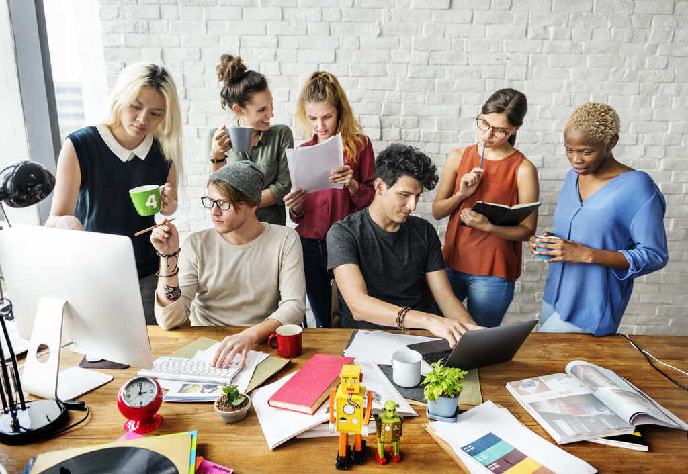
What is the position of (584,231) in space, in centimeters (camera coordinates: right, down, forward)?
(97, -2, 181)

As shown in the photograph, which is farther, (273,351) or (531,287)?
(531,287)

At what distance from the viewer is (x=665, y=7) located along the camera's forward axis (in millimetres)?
2793

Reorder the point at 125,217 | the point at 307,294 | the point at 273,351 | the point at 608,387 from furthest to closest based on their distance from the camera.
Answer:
1. the point at 307,294
2. the point at 125,217
3. the point at 273,351
4. the point at 608,387

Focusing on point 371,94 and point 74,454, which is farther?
point 371,94

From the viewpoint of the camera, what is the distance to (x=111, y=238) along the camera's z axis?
109 cm

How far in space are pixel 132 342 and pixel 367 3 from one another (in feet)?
8.16

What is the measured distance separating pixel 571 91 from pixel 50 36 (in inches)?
133

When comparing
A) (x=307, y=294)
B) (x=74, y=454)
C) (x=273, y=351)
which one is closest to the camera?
(x=74, y=454)

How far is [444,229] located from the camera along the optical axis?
317 cm

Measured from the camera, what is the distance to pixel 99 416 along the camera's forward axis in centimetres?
120

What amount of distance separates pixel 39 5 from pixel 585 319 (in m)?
3.48

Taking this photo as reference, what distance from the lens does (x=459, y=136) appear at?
3.00 metres

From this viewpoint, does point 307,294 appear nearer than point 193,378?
No

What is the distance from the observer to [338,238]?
1912mm

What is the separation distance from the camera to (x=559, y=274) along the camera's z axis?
6.23 feet

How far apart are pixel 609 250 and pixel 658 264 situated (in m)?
0.17

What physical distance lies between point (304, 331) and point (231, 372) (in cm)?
38

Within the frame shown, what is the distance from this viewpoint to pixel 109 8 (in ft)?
9.41

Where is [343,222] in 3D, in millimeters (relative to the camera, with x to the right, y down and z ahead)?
(-1, -64, 1974)

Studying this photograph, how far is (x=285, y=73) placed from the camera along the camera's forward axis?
2.94 meters

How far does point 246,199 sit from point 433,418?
1068 mm

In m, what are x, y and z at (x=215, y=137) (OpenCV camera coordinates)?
(-0.63, -0.49, 2.21)
